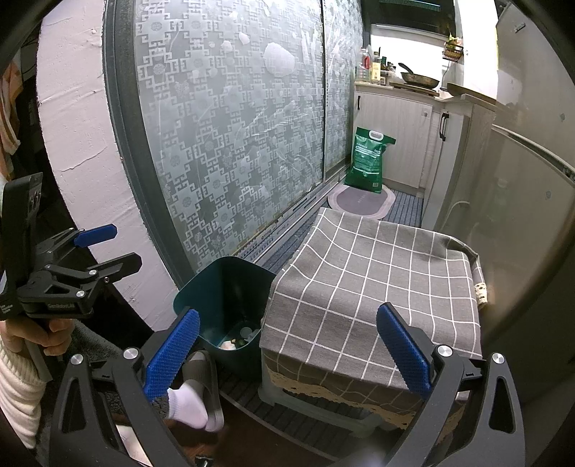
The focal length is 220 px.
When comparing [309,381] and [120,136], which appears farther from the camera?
[120,136]

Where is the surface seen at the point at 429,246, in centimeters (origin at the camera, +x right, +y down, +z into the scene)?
(23.0, 0.8, 30.2)

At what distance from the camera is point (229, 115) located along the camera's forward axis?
536 mm

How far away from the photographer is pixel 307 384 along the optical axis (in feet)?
0.83

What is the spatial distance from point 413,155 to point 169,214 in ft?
4.73

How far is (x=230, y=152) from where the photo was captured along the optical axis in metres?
0.60

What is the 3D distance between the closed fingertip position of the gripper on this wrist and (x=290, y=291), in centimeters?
12.7

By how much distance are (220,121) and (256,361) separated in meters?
0.62

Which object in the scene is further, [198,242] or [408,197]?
[408,197]

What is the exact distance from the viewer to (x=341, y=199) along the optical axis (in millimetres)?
1320

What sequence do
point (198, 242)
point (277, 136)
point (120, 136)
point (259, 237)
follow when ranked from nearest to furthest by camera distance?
1. point (120, 136)
2. point (198, 242)
3. point (277, 136)
4. point (259, 237)

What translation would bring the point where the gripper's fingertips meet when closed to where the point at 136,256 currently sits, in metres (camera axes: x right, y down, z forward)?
(-0.132, -0.024, 0.032)

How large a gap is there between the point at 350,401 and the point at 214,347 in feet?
0.86

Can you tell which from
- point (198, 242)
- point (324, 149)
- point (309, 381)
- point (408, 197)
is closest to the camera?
point (309, 381)

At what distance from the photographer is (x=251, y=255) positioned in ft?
2.84

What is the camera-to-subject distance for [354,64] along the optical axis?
1167mm

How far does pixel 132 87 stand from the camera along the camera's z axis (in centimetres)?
27.8

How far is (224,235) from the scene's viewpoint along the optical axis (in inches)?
28.08

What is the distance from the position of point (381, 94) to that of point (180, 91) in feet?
4.16

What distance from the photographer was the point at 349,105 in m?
1.32

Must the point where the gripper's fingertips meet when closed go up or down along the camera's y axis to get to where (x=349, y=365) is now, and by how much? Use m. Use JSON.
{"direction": "down", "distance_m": 0.098}

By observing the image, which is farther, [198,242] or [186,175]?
[198,242]

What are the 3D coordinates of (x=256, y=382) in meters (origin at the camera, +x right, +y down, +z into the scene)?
(-0.090, 0.414, 0.553)

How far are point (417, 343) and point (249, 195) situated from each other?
73.2 centimetres

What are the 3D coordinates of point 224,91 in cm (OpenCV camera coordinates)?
(-16.9, -41.4, 48.5)

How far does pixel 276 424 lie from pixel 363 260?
0.51 m

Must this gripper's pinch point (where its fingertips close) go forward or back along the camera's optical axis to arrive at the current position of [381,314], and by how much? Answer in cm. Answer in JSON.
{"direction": "back", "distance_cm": 3.0}
